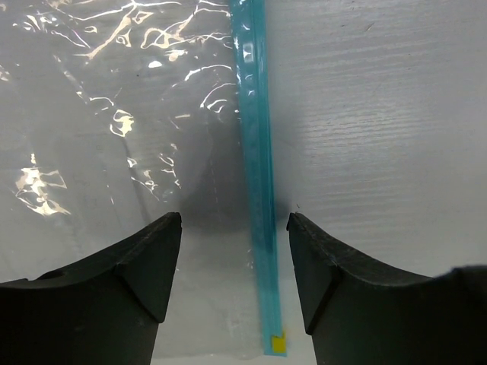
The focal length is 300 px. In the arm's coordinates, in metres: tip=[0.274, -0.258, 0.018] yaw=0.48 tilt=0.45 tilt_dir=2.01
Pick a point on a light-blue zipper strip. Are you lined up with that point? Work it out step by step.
Light-blue zipper strip: pixel (261, 192)
Where the gripper would land: (234, 213)
Offset right in the picture ~ 0.015 m
Offset up in the picture ~ 0.013 m
Picture right, in the arm's axes = (cos(yaw), sin(yaw)) = (cos(0.48), sin(0.48)) = (0.887, 0.462)
Picture up, in the arm's axes = (-sin(yaw), cos(yaw)) = (-0.462, 0.887)
Move = offset right * picture right + offset up * picture up = 0.015 * (0.887, 0.462) + 0.013 * (-0.462, 0.887) = (0.007, 0.018) m
Target = tip + move = (0.274, -0.258) + (0.007, 0.018) = (0.281, -0.240) m
Length of the move = sqrt(0.007**2 + 0.018**2) = 0.019 m
Lined up (within 0.02 m)? 0.019 < 0.02, so yes
